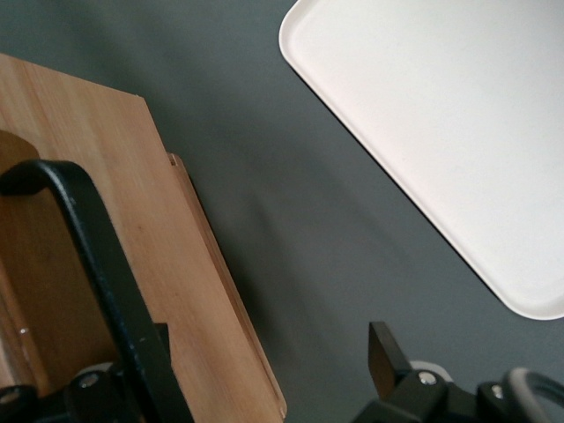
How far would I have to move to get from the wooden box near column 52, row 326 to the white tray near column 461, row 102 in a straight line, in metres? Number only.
0.343
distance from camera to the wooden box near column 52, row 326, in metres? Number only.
0.122
